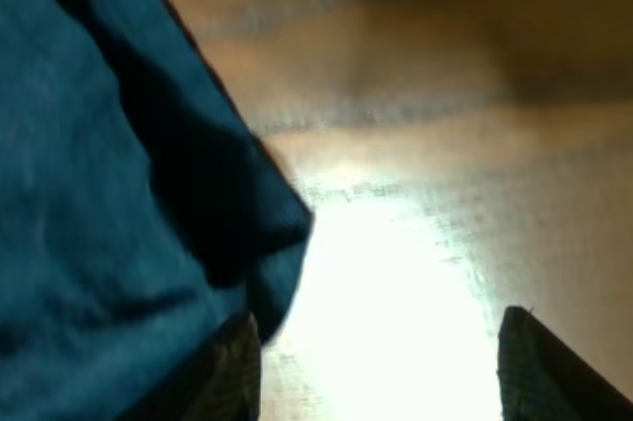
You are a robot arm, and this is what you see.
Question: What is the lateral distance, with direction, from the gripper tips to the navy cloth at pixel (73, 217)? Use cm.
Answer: Left: 8.4 cm

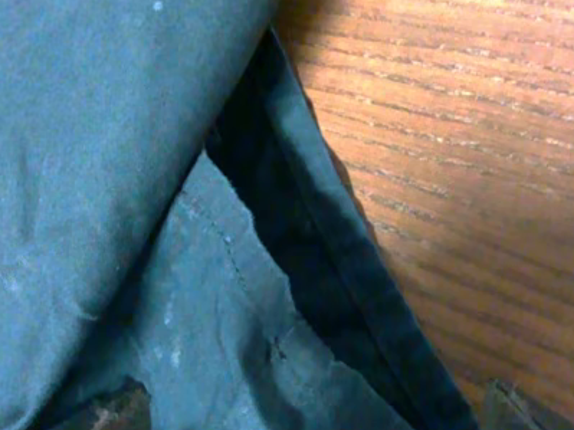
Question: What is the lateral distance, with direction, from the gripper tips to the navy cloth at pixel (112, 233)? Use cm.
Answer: Left: 5.2 cm

